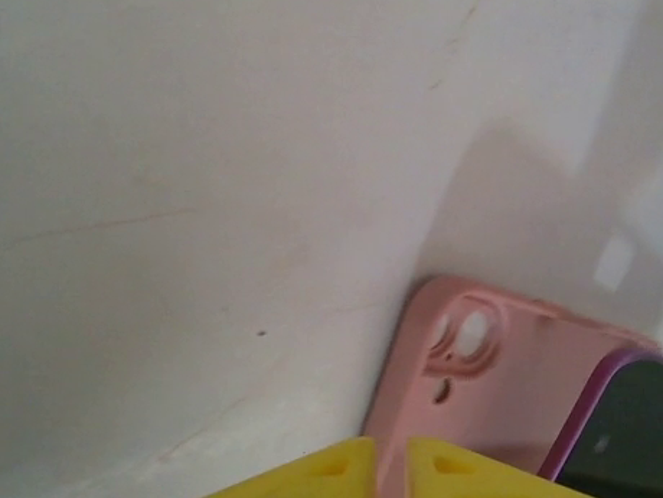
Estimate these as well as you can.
> What's the distance from my viewpoint to the surface at (x=81, y=221)?
A. 25.6 cm B. 6.0 cm C. 9.7 cm D. 15.7 cm
C
> What's the distance from my viewpoint to the surface at (x=362, y=322)?
A. 6.5 cm B. 13.6 cm
B
> What's the distance from my viewpoint to the surface at (x=505, y=270)?
A. 34.0 cm B. 16.5 cm
B
> What's the distance from my viewpoint to the surface at (x=87, y=124)?
A. 5.2 cm B. 9.5 cm
B
> What's the distance from my viewpoint to the surface at (x=495, y=311)?
A. 7.8 cm B. 74.3 cm C. 16.5 cm D. 35.0 cm
C
